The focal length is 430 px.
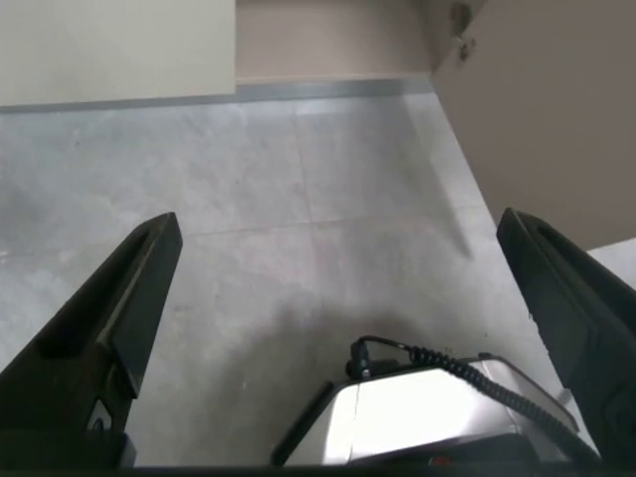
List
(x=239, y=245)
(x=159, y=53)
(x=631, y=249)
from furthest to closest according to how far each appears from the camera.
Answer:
(x=631, y=249) → (x=239, y=245) → (x=159, y=53)

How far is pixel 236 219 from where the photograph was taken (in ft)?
2.828

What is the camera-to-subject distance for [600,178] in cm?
57.3

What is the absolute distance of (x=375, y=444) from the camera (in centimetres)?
55.9

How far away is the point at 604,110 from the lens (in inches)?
21.78

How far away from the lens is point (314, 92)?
2.858 ft

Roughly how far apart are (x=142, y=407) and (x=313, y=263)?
0.420 meters

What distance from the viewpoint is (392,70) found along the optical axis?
82.4cm

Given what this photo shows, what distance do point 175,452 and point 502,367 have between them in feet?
1.925

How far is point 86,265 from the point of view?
0.787m

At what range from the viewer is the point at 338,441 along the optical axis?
548mm

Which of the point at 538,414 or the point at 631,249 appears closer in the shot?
the point at 538,414

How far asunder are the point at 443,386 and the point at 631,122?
0.414 metres

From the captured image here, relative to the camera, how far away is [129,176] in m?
0.833

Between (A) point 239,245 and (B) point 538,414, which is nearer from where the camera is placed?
(B) point 538,414

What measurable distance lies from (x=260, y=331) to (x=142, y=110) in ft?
1.670

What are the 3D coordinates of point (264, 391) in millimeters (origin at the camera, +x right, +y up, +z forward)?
(-104, -293, 809)

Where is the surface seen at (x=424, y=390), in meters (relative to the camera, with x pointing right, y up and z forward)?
(0.147, -0.210, 0.586)

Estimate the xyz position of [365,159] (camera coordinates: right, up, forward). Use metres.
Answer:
(0.102, 0.174, 0.942)

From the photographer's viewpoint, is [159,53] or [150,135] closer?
[159,53]

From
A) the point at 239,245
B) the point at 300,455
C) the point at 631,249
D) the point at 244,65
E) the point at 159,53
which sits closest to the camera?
the point at 300,455

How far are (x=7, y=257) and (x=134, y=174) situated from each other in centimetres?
27.4

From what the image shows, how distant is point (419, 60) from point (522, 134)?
0.269 metres
